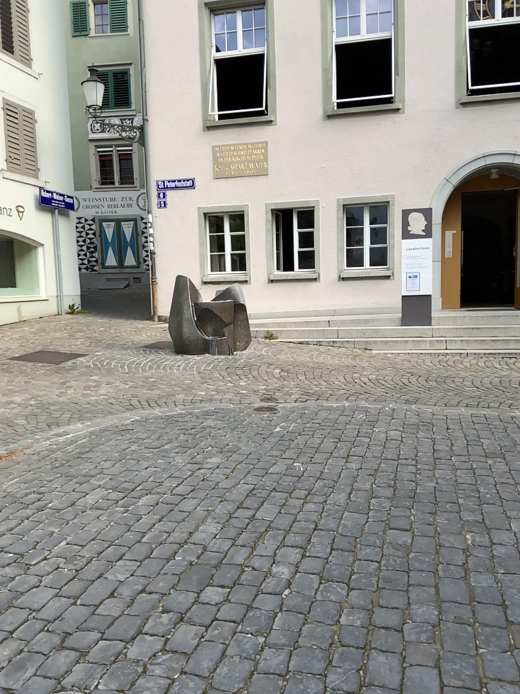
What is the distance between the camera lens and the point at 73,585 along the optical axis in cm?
253

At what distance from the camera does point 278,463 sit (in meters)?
4.13

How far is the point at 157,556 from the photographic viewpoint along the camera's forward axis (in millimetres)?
2777

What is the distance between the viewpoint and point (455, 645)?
2100 mm

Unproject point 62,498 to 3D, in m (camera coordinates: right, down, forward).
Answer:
(-1.20, 0.93, 3.48)

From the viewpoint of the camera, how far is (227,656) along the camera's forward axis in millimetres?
2049

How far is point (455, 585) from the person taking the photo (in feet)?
8.12

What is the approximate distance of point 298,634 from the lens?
2.16 m

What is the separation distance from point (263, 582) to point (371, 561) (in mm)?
534

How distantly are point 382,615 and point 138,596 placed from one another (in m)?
1.01

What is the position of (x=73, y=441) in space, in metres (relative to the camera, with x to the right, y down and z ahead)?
(-1.52, 0.78, 4.65)

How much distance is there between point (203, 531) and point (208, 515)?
0.20 meters

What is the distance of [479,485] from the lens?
360 cm

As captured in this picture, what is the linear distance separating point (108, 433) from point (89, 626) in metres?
2.74

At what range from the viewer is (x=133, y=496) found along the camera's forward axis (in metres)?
3.51

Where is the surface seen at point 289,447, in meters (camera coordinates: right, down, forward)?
(0.23, 0.80, 4.53)
